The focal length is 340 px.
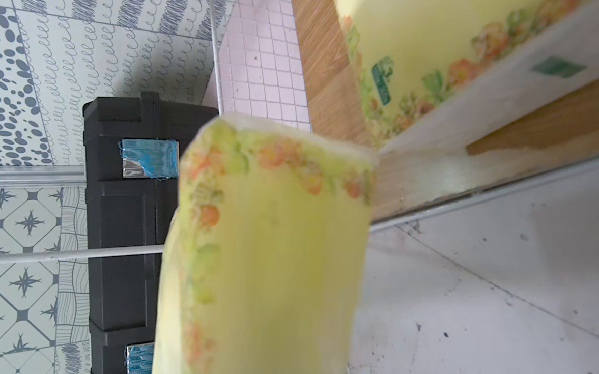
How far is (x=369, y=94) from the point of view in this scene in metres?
0.139

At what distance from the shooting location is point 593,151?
128 mm

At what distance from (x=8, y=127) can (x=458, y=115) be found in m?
0.731

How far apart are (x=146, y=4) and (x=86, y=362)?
0.597 metres

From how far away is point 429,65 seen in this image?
0.378 feet

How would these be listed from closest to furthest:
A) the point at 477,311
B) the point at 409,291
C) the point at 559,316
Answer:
the point at 559,316 < the point at 477,311 < the point at 409,291

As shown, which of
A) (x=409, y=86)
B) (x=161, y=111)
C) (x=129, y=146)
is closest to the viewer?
(x=409, y=86)

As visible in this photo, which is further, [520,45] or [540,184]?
[540,184]

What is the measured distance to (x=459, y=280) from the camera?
0.182 metres

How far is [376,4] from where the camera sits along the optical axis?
13.4 centimetres

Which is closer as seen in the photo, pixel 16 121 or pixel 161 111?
pixel 161 111

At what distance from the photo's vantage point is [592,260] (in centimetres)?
13.8

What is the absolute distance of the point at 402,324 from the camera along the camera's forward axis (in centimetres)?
21.1

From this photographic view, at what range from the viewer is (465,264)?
17.8cm

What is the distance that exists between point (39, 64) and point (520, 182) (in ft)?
1.983

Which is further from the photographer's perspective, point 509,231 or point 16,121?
point 16,121

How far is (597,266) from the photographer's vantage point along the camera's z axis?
0.449 feet

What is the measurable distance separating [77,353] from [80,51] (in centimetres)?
51.0

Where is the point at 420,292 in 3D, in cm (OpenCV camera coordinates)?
(6.6, 5.5, 20.1)

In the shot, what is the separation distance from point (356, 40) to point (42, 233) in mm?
771

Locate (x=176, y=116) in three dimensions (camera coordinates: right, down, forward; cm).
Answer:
(-16.9, -8.9, 44.9)

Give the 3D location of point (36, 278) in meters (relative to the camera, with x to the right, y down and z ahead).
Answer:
(-0.525, 0.169, 0.612)

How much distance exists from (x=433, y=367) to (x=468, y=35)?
16.0 cm
